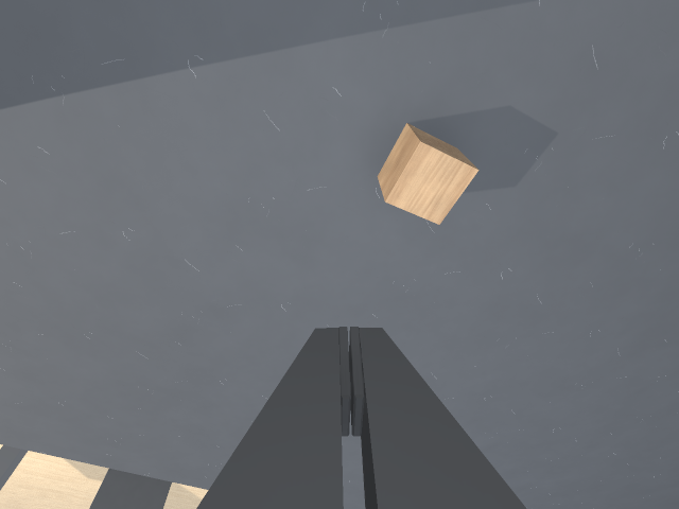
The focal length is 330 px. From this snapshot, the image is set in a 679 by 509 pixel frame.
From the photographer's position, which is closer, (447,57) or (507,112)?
(447,57)

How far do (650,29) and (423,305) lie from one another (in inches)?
12.35

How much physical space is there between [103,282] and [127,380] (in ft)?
0.622

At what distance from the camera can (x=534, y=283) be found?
397mm

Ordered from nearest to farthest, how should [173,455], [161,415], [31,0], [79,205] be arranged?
1. [31,0]
2. [79,205]
3. [161,415]
4. [173,455]

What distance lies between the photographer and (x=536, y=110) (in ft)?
0.931

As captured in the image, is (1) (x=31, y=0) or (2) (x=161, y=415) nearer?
(1) (x=31, y=0)

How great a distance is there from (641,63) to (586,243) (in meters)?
0.175

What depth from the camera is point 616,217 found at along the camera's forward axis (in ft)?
1.139

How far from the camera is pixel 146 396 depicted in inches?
20.13

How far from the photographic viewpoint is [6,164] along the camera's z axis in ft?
0.984

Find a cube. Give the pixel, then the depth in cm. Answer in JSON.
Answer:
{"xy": [424, 175], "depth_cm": 25.9}

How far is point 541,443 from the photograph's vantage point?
63.1cm

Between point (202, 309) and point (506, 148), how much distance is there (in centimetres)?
37.5

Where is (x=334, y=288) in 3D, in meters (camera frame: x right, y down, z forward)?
(-0.006, 0.041, 0.395)

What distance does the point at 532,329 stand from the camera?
444 mm

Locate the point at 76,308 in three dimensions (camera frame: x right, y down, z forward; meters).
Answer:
(-0.317, 0.065, 0.402)

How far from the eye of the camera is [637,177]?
322 millimetres
